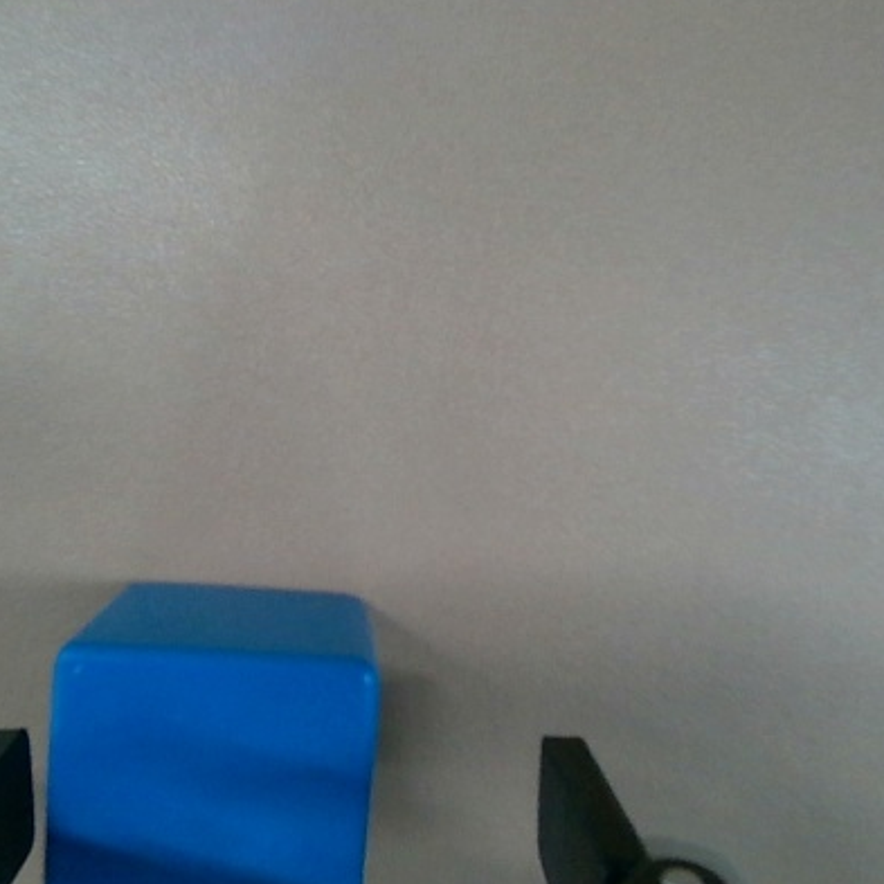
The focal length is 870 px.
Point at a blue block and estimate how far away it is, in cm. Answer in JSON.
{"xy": [214, 709], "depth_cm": 13.3}
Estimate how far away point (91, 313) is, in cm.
17.5
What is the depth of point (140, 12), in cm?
17.2
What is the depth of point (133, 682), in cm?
13.2
